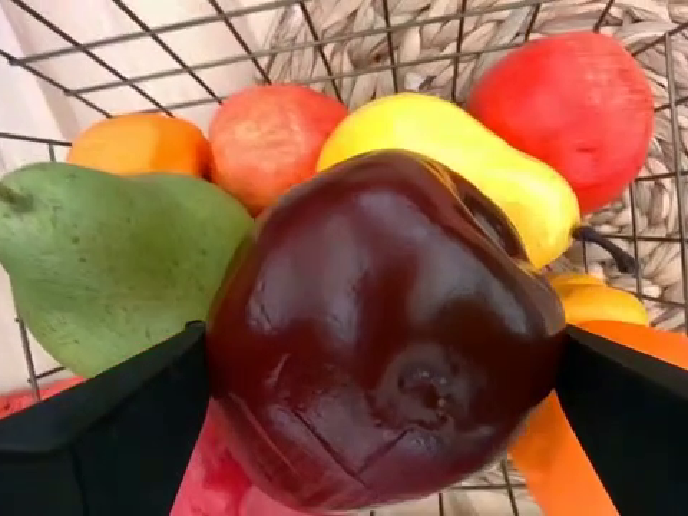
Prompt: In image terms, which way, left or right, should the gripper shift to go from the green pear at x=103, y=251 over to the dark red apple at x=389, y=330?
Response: Right.

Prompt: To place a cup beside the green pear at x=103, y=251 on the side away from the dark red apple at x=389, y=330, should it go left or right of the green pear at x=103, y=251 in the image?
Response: Left.

